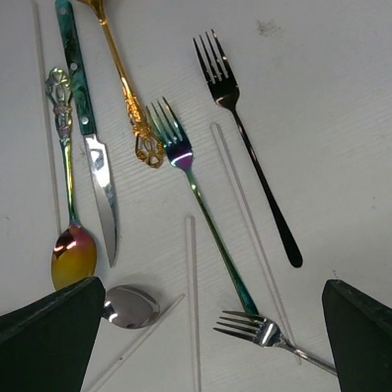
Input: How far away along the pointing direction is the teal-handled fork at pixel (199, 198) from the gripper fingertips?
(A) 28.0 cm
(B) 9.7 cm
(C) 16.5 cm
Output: C
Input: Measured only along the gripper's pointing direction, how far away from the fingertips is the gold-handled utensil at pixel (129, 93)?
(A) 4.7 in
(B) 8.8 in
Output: B
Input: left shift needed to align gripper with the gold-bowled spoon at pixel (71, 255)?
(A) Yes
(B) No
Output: A
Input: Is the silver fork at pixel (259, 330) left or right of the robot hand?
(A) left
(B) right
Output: B
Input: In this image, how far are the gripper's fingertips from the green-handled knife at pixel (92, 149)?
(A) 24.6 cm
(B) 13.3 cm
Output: A
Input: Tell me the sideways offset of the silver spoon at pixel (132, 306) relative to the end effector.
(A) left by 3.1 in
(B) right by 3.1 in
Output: A
